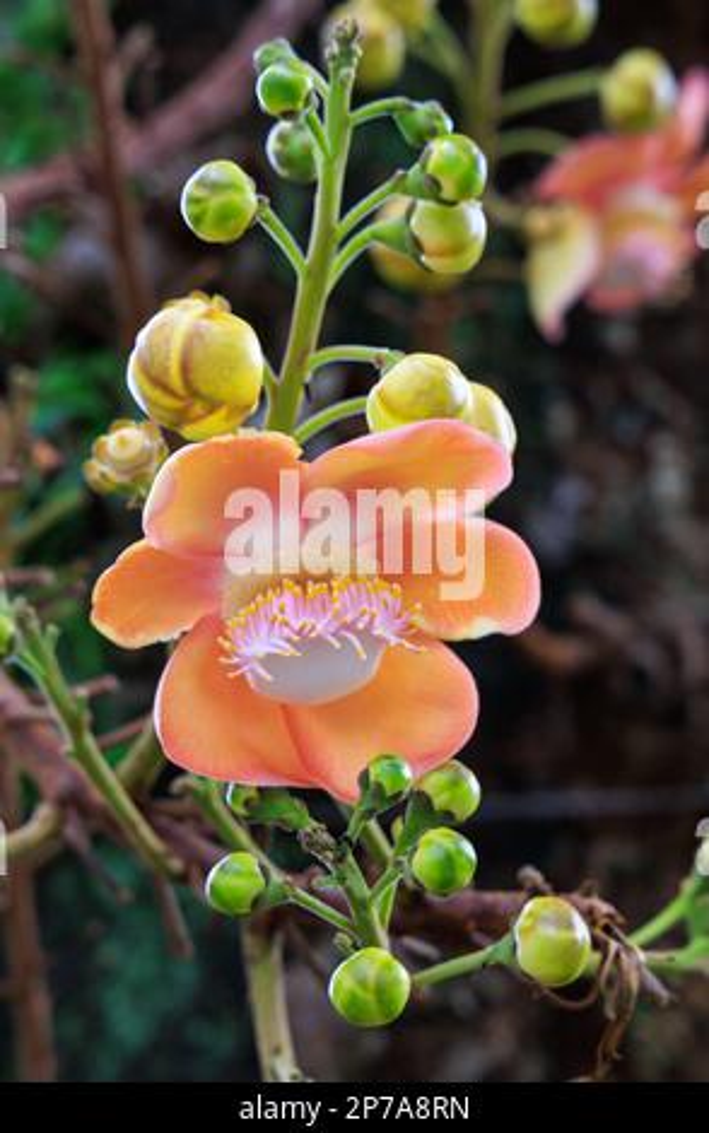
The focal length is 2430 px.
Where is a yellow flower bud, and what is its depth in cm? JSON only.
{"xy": [196, 367], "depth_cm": 46.2}
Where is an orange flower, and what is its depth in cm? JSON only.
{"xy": [305, 630], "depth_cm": 48.7}
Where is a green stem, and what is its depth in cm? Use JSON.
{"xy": [317, 256], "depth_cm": 48.8}
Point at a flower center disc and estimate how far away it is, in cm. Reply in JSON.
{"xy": [314, 637], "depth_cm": 48.5}
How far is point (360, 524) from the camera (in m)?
0.488
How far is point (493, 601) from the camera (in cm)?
48.8
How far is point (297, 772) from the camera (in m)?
0.478
